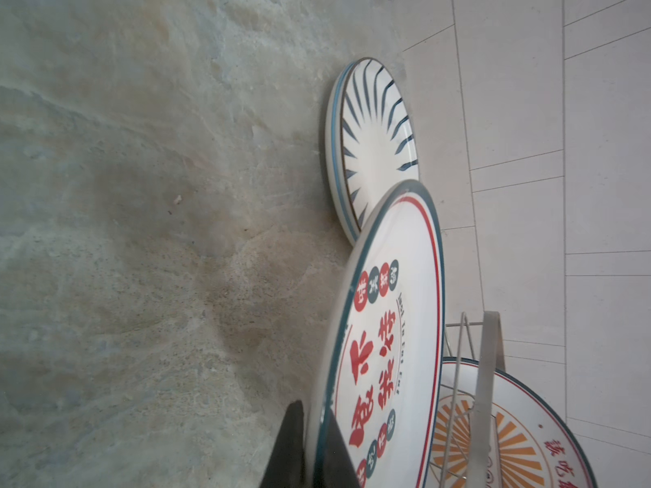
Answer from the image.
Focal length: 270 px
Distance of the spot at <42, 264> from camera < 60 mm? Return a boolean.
False
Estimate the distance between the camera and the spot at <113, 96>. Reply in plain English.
Somewhere near 122 mm.
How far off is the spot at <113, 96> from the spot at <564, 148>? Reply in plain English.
It comes to 565 mm.
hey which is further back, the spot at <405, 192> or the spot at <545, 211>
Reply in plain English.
The spot at <545, 211> is the more distant one.
